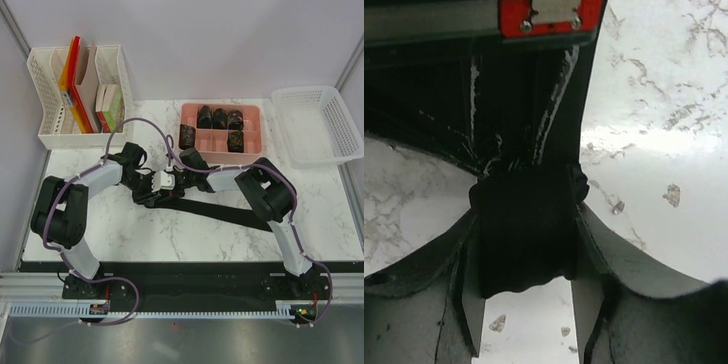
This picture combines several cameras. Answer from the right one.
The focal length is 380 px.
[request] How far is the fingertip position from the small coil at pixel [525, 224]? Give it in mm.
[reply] approx. 23 millimeters
